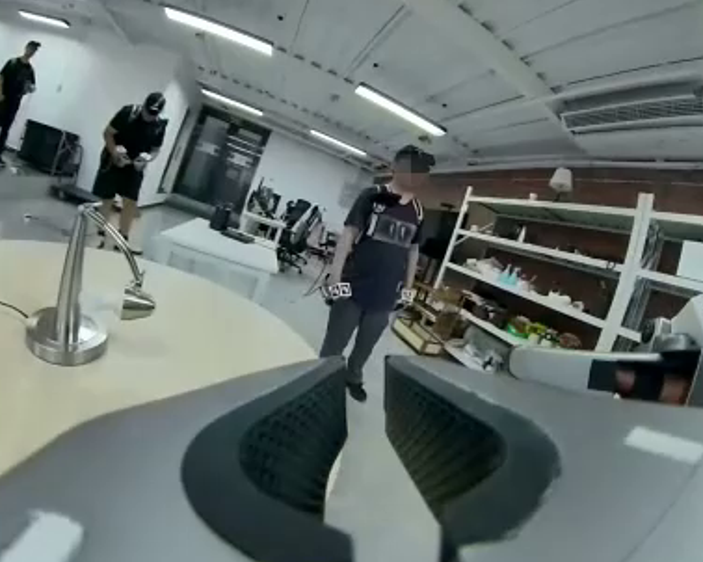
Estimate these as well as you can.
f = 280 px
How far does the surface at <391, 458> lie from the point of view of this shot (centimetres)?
The depth is 147.8 centimetres.
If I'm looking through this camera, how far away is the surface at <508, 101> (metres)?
Maybe 2.392 metres.
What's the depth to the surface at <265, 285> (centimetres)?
Close to 143.5 centimetres.
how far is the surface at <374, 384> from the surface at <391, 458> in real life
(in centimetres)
My estimate is 75.1 centimetres.
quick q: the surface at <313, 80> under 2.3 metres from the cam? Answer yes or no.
no
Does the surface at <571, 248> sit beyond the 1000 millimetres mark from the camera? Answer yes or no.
yes
